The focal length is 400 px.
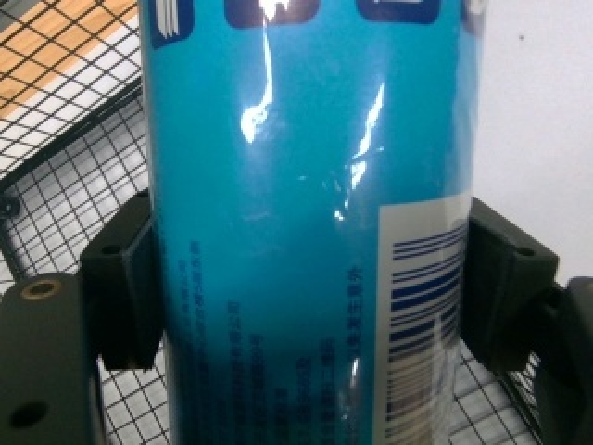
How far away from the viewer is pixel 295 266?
6.7 centimetres

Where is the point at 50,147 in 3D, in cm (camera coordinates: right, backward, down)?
(-14.0, -22.1, -4.3)

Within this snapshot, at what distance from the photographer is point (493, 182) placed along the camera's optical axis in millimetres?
193

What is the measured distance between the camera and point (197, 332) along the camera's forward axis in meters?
0.07

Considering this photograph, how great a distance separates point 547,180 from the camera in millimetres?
191

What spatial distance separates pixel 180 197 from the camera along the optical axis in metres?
0.07

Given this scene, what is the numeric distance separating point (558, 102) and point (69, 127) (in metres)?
0.25

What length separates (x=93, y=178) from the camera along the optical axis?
22.0cm

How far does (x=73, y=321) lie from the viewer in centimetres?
6.2

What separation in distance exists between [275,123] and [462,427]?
0.627 ft

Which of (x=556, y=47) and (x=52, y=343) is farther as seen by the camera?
(x=556, y=47)

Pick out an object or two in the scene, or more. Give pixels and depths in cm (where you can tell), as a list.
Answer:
- blue can (308, 230): 6.6 cm
- wire basket (56, 199)

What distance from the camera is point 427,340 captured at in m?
0.07

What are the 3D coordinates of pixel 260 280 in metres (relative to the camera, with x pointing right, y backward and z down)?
(-0.006, -0.067, 0.010)

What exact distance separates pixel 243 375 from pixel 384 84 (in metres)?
0.05

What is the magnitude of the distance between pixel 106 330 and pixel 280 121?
0.05 m

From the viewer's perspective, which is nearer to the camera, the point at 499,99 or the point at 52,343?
the point at 52,343
